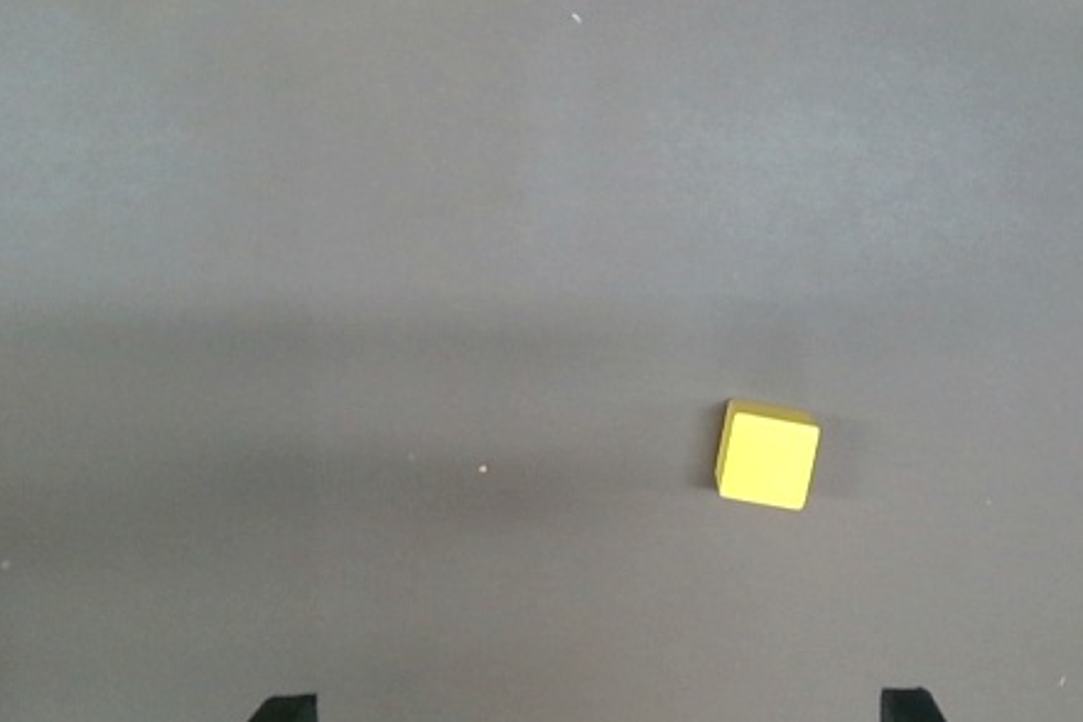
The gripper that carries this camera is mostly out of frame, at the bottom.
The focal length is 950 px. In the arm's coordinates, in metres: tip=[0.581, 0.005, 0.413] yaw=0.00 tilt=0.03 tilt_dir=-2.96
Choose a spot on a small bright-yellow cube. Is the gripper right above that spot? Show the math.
Small bright-yellow cube: at (769, 443)
Spot straight below the gripper: (660, 377)
Offset right in the picture ≈ 0.062 m
Offset up in the picture ≈ -0.033 m
Picture right, in the arm's axes = (cos(yaw), sin(yaw)) = (cos(0.00), sin(0.00)) = (1.000, 0.000)
Picture up, in the arm's axes = (-sin(yaw), cos(yaw)) = (0.000, 1.000)
Move = offset right × picture right + offset up × picture up = 0.062 × (1.000, 0.000) + (-0.033) × (0.000, 1.000) = (0.062, -0.033) m
New position = tip + move = (0.581, 0.005) + (0.062, -0.033) = (0.643, -0.028) m
Length of the move = √(0.062² + (-0.033)²) = 0.070 m
Lined up (within 0.02 m)? 0.070 ≥ 0.02, so no
